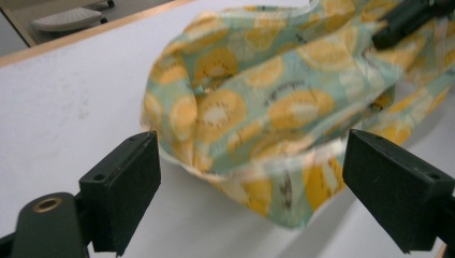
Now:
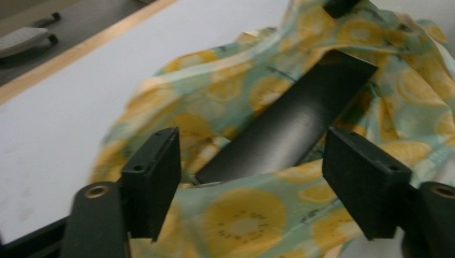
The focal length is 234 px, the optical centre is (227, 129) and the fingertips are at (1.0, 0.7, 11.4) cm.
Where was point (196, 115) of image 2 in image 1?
[232, 53]
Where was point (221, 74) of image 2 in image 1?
[261, 23]
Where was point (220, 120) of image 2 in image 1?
[247, 64]
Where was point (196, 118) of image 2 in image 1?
[231, 56]
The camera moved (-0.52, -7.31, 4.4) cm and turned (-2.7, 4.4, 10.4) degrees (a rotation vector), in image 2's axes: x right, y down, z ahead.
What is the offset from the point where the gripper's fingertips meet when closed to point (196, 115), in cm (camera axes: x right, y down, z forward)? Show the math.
Match in image 1: (232, 53)
Lens distortion: small
Without the rotation = (232, 53) rotated by (2.7, -4.4, -10.4) degrees = (199, 42)
Disparity in y = 42 - 115 = -73 px
Pixels from centre = 42 - 129 = -87 px
Depth = (focal length · move down - pixels from centre · move ahead) / disparity = (234 · (-7.31) - (-87) · 4.4) / (-73) = (-1710.54 - (-382.8)) / (-73) = -1327.74 / (-73) = 18.2 cm
Right of the camera = (x - centre x) · depth / focal length = (196 - 227) · 18.2 / 234 = -2.4 cm
Down from the camera = (y - centre y) · depth / focal length = (115 - 129) · 18.2 / 234 = -1.1 cm
Offset = (right, down, depth) - fingertips = (-2.4, -1.1, 18.2) - (1.0, 0.7, 11.4) = (-3.4, -1.8, 6.8) cm
Between the fingers? no
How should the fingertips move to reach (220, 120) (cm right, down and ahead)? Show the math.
Match in image 1: (247, 64)
Lens distortion: small
Without the rotation = (247, 64) rotated by (2.7, -4.4, -10.4) degrees = (216, 51)
Disparity in y = 51 - 120 = -69 px
Pixels from centre = 51 - 129 = -78 px
Depth = (focal length · move down - pixels from centre · move ahead) / disparity = (234 · (-7.31) - (-78) · 4.4) / (-69) = (-1710.54 - (-343.2)) / (-69) = -1367.34 / (-69) = 19.8 cm
Right of the camera = (x - centre x) · depth / focal length = (220 - 227) · 19.8 / 234 = -0.6 cm
Down from the camera = (y - centre y) · depth / focal length = (120 - 129) · 19.8 / 234 = -0.8 cm
Offset = (right, down, depth) - fingertips = (-0.6, -0.8, 19.8) - (1.0, 0.7, 11.4) = (-1.6, -1.5, 8.4) cm
Between the fingers? no
